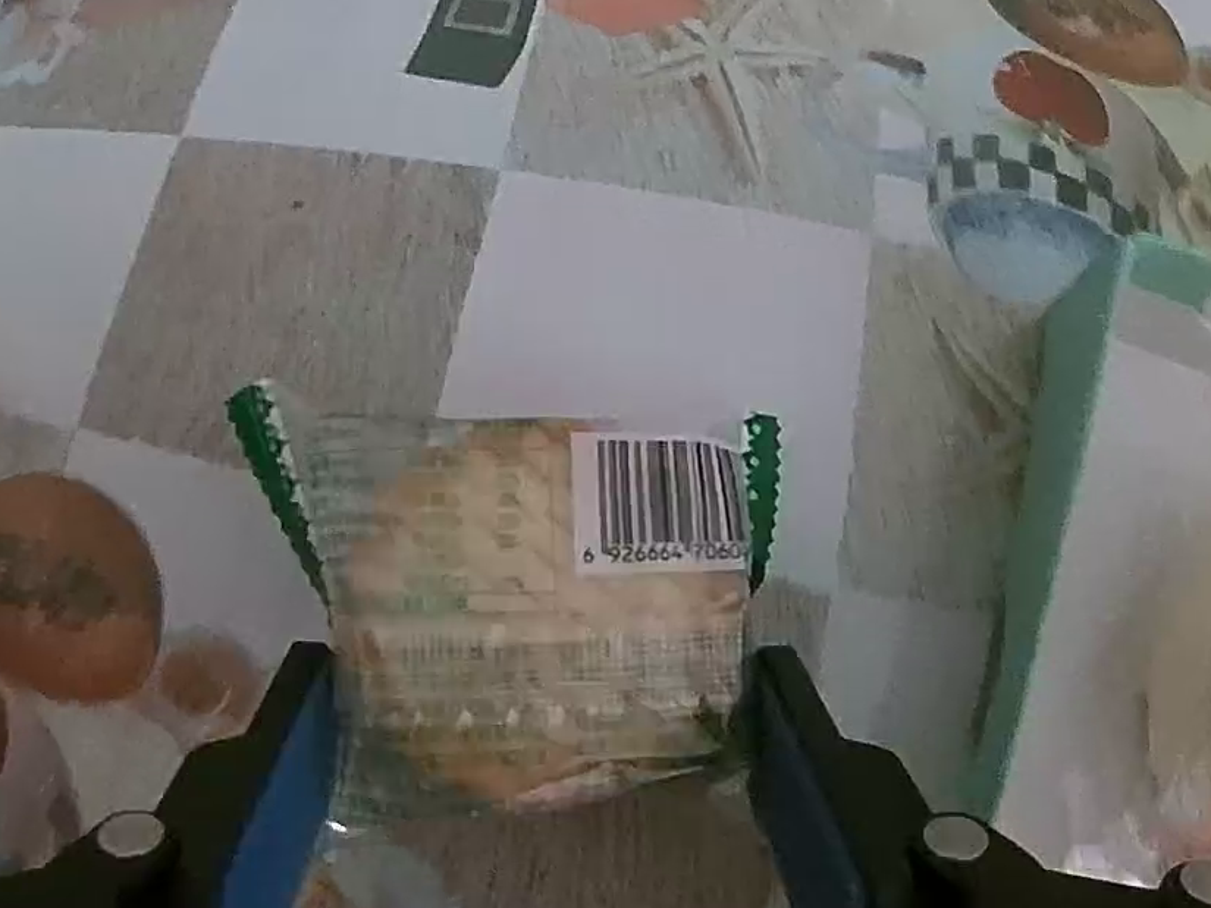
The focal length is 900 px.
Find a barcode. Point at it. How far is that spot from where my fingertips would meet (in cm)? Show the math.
Where the fingertips would meet: pixel (538, 671), depth ≈ 12.9 cm
Barcode: pixel (662, 500), depth ≈ 11.2 cm
Ahead = object depth - fingertip depth = 11.2 - 12.9 = -1.7 cm
Right of the fingertips ≈ 1.5 cm
Down from the fingertips ≈ -2.7 cm
Total distance = sqrt(ahead^2 + right^2 + down^2) = sqrt((-1.7)^2 + 1.5^2 + (-2.7)^2) = 3.5 cm
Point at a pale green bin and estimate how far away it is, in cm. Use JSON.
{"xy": [1059, 492], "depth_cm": 10.8}
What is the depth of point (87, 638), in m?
0.140
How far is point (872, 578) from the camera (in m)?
0.132
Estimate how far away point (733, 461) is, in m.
0.113
